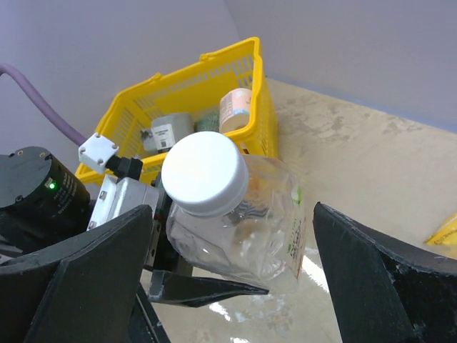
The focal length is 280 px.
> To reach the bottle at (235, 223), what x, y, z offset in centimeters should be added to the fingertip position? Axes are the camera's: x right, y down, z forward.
(0.2, 0.8, 0.1)
